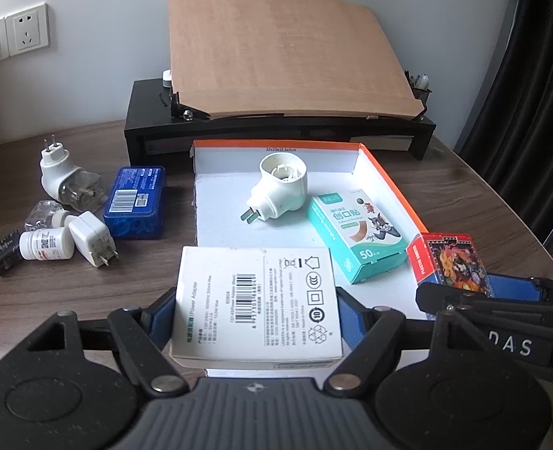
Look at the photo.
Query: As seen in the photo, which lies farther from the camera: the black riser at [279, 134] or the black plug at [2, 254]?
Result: black riser
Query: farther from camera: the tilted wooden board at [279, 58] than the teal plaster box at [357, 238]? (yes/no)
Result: yes
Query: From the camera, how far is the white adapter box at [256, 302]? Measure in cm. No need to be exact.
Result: 13
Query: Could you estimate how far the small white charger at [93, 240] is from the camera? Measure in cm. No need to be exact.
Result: 24
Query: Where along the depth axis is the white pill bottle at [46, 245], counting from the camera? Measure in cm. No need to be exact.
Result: 23
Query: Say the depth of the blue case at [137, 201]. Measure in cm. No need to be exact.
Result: 29
